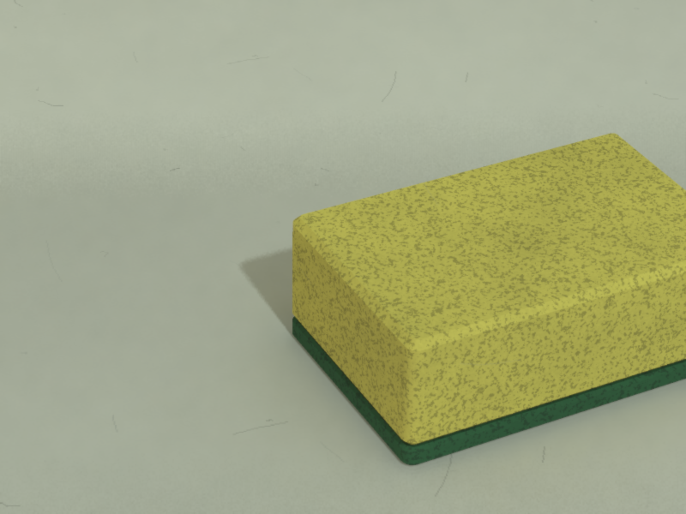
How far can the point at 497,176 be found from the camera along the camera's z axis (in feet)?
2.019

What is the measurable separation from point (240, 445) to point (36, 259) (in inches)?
4.19

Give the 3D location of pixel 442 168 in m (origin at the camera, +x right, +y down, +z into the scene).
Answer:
(0.031, -0.028, 0.695)

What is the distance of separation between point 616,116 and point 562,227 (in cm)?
13.9

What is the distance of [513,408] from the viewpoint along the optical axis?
576mm

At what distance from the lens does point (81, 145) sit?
703 mm

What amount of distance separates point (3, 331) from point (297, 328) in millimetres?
82

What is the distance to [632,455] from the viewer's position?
22.66 inches

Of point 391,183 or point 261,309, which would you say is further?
point 391,183

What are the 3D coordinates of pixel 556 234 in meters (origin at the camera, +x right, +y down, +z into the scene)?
(0.057, -0.006, 0.591)

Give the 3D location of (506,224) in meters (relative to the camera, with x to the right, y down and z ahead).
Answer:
(0.044, -0.009, 0.595)

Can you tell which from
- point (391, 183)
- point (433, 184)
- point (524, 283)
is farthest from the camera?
point (391, 183)

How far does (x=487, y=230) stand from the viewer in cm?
59.2

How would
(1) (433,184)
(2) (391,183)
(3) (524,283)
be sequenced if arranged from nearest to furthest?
(3) (524,283) < (1) (433,184) < (2) (391,183)

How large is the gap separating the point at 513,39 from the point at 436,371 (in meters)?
0.238

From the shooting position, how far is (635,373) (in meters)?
0.592

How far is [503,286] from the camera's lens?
22.45 inches

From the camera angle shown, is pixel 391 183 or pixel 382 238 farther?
pixel 391 183

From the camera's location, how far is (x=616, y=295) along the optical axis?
573 millimetres

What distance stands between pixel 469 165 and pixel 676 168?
65 mm

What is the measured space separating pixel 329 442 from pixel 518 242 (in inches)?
2.88

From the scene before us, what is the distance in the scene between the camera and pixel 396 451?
0.572 m
